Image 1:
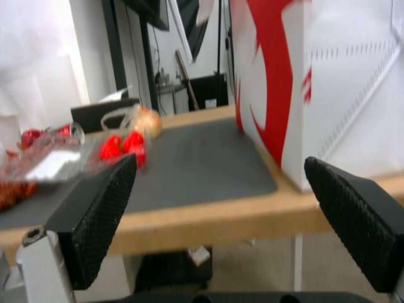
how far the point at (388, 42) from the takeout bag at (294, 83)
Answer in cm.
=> That's roughly 7.7 cm.
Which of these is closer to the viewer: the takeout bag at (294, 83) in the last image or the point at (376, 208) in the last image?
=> That's the point at (376, 208) in the last image.
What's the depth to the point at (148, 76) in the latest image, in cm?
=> Close to 143.6 cm.
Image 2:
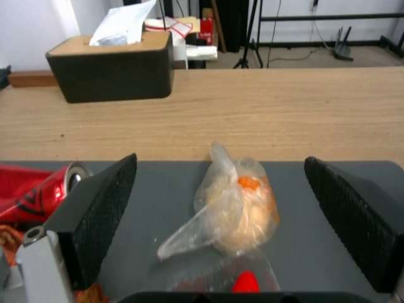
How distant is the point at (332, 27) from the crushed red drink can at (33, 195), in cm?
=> Approximately 290.2 cm.
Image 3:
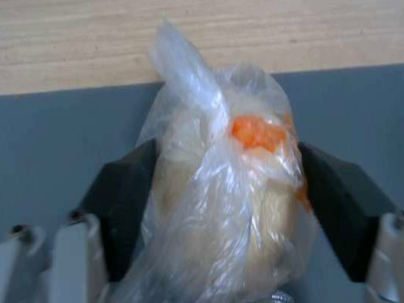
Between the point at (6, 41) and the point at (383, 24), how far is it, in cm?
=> Looks like 33.5 cm.
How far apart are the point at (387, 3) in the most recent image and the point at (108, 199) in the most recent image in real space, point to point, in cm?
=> 28.0 cm
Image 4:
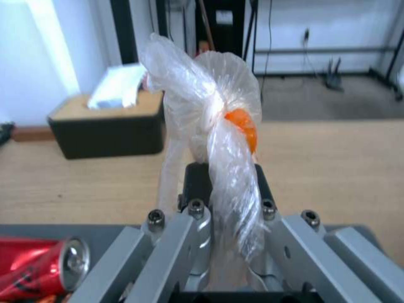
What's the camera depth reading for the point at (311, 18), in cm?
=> It's about 221.0 cm away.
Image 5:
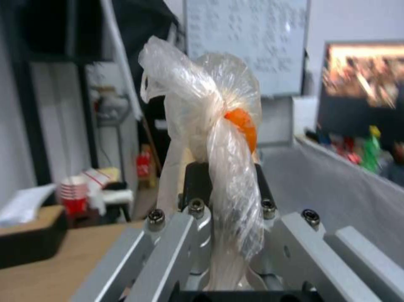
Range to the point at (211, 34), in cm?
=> I'd estimate 221.9 cm.
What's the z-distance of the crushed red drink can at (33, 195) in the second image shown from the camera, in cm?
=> Its depth is about 22.5 cm.
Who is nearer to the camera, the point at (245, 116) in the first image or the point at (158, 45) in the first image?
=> Closer: the point at (245, 116) in the first image
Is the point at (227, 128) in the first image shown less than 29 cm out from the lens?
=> no
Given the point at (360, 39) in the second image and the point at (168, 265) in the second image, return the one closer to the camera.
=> The point at (168, 265) in the second image is closer.
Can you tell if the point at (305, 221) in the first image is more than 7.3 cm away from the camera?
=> yes
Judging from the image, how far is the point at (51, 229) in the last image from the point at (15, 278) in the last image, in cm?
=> Around 11.3 cm.
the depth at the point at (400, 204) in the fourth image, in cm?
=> That's 35.3 cm.
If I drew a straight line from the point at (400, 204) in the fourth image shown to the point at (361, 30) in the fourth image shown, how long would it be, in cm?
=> Somewhere around 261.3 cm.
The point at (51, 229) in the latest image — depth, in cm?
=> Estimated at 55.4 cm.
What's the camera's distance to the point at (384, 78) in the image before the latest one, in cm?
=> Estimated at 245.3 cm.
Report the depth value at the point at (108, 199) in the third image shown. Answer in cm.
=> It's roughly 8.1 cm from the lens.
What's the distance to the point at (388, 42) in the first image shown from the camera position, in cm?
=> The point at (388, 42) in the first image shown sits about 16.6 cm away.
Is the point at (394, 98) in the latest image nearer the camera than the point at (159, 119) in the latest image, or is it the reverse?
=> I'd say the point at (394, 98) in the latest image.
